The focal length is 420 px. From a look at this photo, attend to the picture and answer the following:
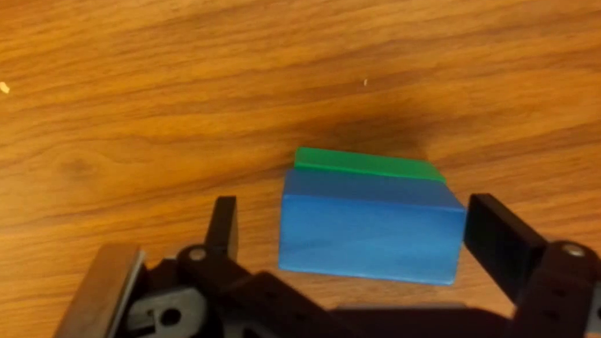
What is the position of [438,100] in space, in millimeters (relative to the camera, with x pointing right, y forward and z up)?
(61, 192, 31)

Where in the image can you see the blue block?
(372,237)

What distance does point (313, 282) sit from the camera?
0.721 ft

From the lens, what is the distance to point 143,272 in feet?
0.35

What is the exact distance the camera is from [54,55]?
194 mm

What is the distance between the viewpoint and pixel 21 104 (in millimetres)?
202

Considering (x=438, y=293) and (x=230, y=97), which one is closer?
(x=230, y=97)

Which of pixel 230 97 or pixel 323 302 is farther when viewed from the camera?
pixel 323 302

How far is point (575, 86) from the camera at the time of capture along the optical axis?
188 mm

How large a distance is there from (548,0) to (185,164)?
0.17 metres

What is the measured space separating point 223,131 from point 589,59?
0.532ft

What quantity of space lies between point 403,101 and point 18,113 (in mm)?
185

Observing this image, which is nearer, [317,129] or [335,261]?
[335,261]

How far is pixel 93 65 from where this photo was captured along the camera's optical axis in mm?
195

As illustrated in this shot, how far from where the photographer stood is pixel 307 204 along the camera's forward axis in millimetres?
152

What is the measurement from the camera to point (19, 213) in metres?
0.22

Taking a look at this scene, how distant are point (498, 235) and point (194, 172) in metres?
0.14

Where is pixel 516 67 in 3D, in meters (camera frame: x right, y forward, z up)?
(0.093, 0.187, 0.044)
